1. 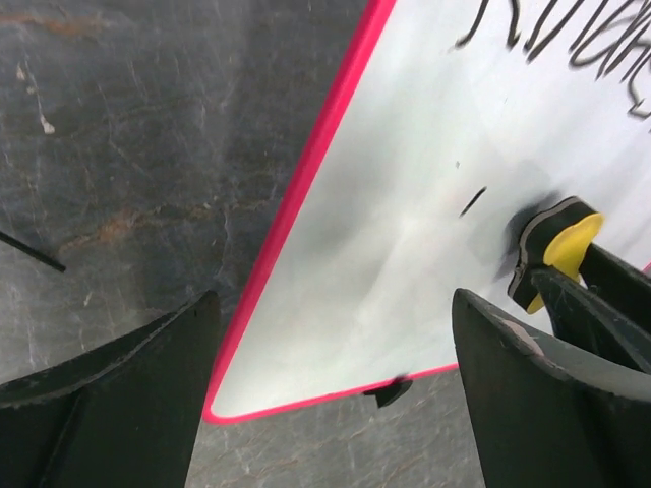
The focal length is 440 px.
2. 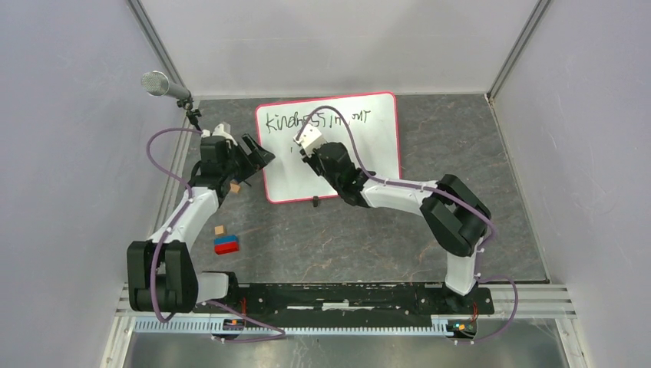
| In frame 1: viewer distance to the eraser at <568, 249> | 21.6 cm |
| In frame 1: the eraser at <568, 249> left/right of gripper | right |
